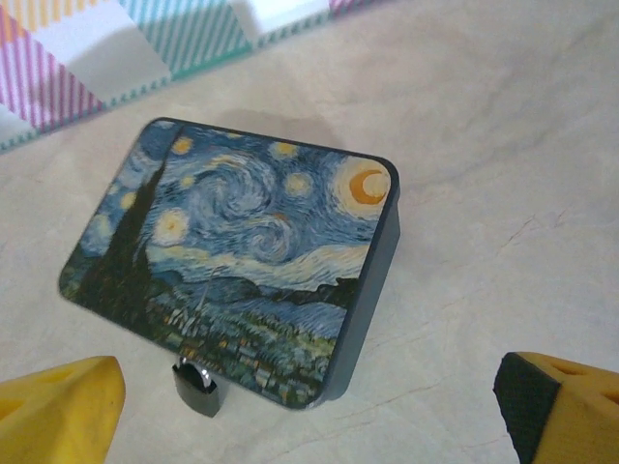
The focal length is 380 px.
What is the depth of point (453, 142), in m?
0.272
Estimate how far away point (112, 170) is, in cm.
35.4
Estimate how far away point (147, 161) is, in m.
0.239
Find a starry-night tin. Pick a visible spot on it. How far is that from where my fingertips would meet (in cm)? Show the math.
Where the fingertips would meet: pixel (311, 376), depth ≈ 9.3 cm
Starry-night tin: pixel (239, 248), depth ≈ 19.8 cm
Forward = object depth - fingertip depth = 19.8 - 9.3 = 10.5 cm
Right of the fingertips ≈ -3.6 cm
Down from the fingertips ≈ -2.7 cm
Distance = sqrt(forward^2 + right^2 + down^2) = sqrt(10.5^2 + (-3.6)^2 + (-2.7)^2) = 11.4 cm
